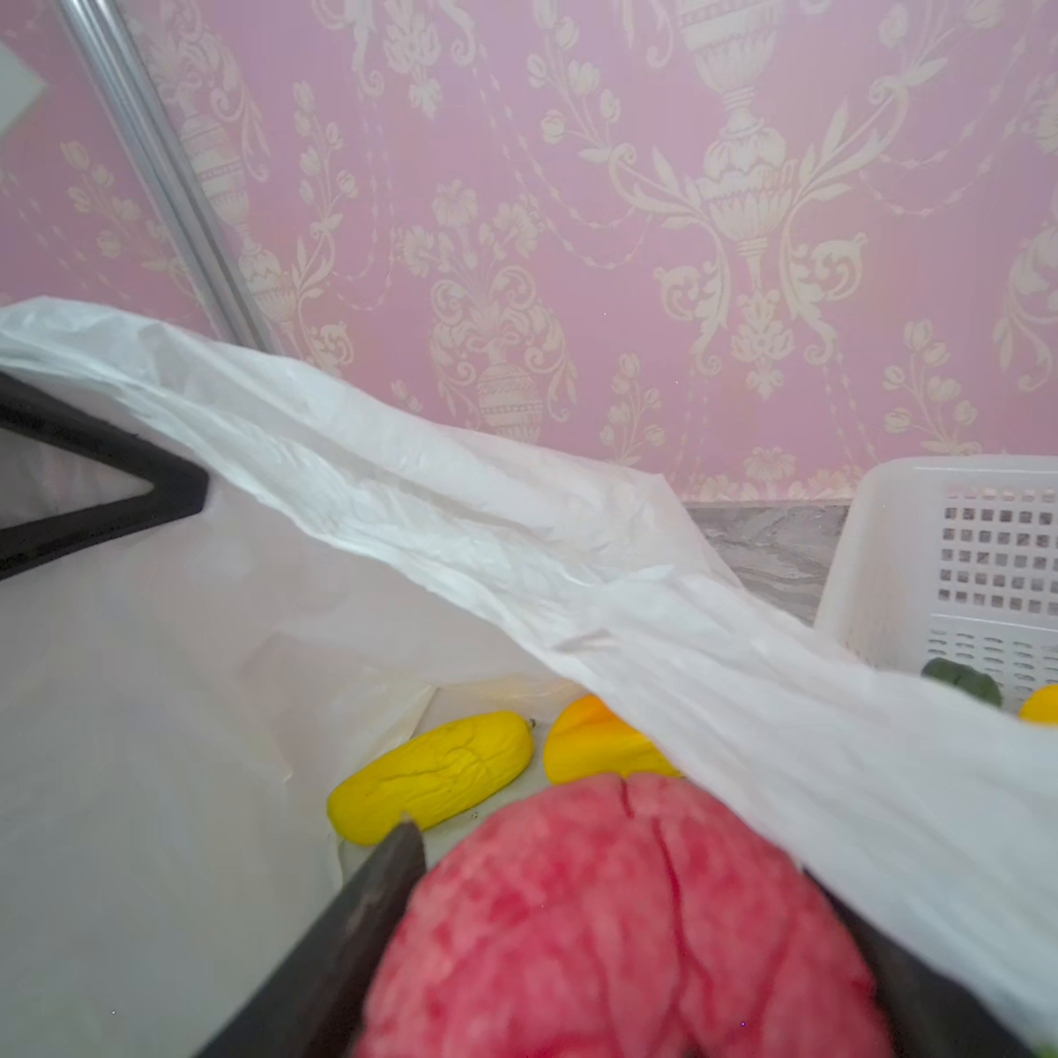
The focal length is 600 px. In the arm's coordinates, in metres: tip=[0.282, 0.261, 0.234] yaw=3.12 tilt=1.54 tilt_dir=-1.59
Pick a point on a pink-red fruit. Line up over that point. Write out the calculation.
Pink-red fruit: at (614, 924)
Going straight down, the gripper lands at: (607, 854)
Error right in the picture: about 0.005 m
Error up in the picture: about -0.023 m
Picture right, in the arm's axes = (cos(yaw), sin(yaw)) = (cos(3.12), sin(3.12)) = (-1.000, 0.022)
Picture up, in the arm's axes = (-sin(yaw), cos(yaw)) = (-0.022, -1.000)
Move = error right * picture right + error up * picture up = 0.005 * (-1.000, 0.022) + (-0.023) * (-0.022, -1.000) = (-0.004, 0.023) m
Goal = tip + move = (0.282, 0.261) + (-0.004, 0.023) = (0.278, 0.284) m
Distance to move = sqrt((-0.004)^2 + 0.023^2) = 0.023 m
Lined up to begin with (within 0.02 m)? 0.023 >= 0.02, so no
